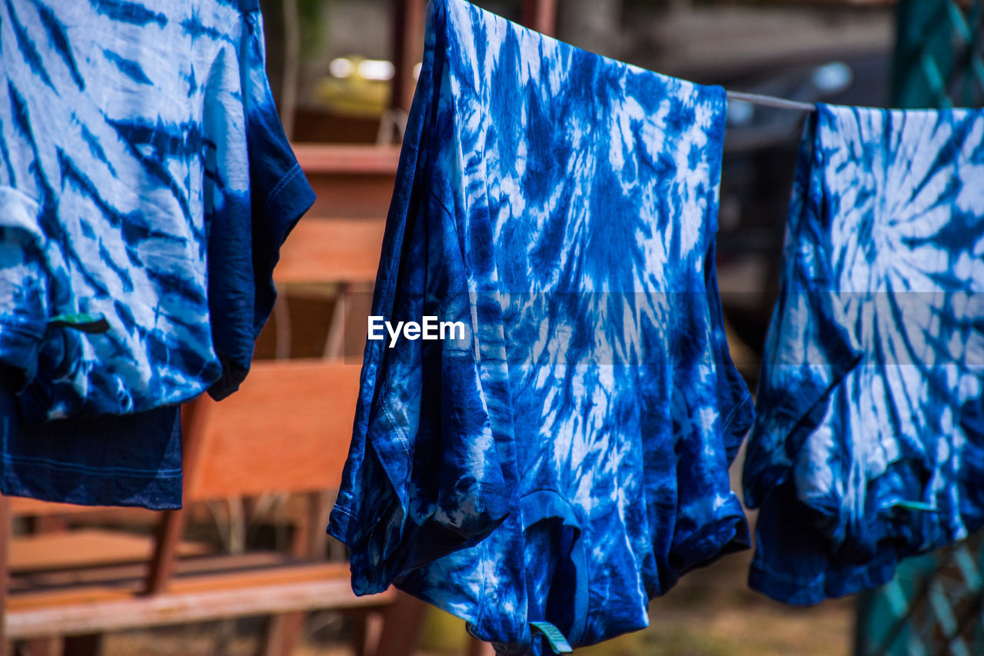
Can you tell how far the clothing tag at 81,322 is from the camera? 4.7 feet
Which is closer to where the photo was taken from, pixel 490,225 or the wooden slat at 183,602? Pixel 490,225
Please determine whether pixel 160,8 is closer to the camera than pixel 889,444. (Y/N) Y
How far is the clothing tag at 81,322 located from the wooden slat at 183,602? 2.4 feet
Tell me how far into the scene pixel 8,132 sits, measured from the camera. 4.6 feet
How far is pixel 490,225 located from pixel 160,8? 1.3 feet
